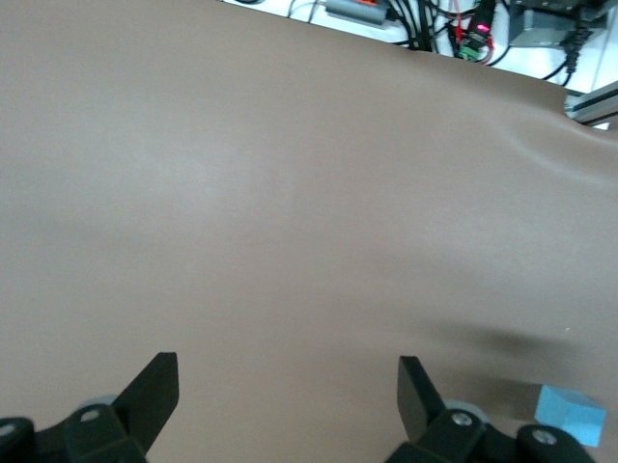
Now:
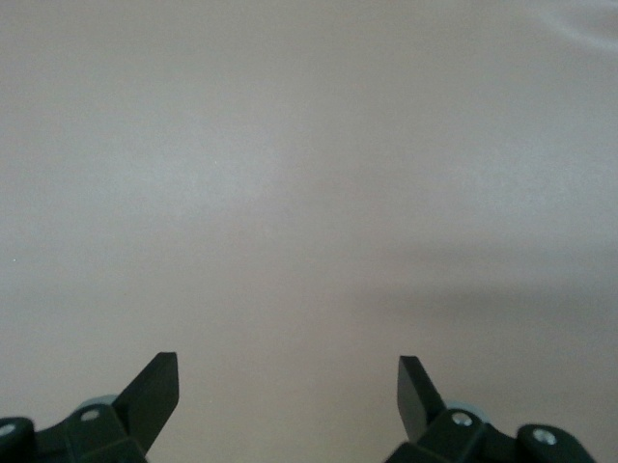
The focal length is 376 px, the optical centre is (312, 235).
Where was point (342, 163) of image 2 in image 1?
[277, 219]
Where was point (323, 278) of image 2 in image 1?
[235, 327]
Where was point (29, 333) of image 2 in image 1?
out of view
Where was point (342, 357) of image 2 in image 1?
[238, 408]
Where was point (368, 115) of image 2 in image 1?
[312, 177]
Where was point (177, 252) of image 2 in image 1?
[96, 270]
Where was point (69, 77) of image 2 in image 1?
[22, 73]
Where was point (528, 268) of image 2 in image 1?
[437, 359]
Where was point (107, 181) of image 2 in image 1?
[40, 185]
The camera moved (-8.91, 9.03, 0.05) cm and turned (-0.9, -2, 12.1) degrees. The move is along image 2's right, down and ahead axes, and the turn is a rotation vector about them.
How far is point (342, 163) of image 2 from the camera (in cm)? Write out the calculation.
In image 1: (277, 219)
Lens distortion: small
Corrected for the turn = (277, 219) rotated by (0.9, 2, -12.1) degrees = (287, 219)
Parallax in y = 219 − 163 = 56 px
Pixels from centre = 219 − 235 = -16 px
Depth = (focal length × move down − pixels from centre × move ahead) / parallax = (376 × 9.03 − (-16) × 0.05) / 56 = (3395.28 − (-0.8)) / 56 = 3396.08 / 56 = 60.6 cm
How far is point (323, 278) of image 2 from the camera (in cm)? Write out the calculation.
In image 1: (235, 327)
Lens distortion: small
Corrected for the turn = (235, 327) rotated by (0.9, 2, -12.1) degrees = (269, 333)
Parallax in y = 333 − 278 = 55 px
Pixels from centre = 333 − 235 = 98 px
Depth = (focal length × move down − pixels from centre × move ahead) / parallax = (376 × 9.03 − 98 × 0.05) / 55 = (3395.28 − 4.9) / 55 = 3390.38 / 55 = 61.6 cm
